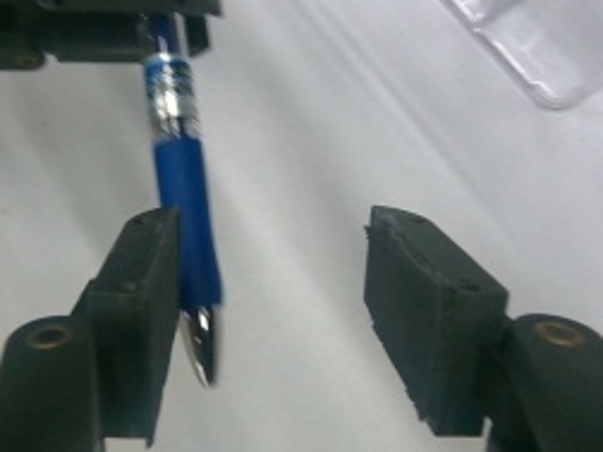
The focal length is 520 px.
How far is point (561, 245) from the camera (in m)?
0.172
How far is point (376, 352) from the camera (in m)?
0.180
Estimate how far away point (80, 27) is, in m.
0.127
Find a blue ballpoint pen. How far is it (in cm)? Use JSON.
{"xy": [168, 68], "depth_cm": 12.6}
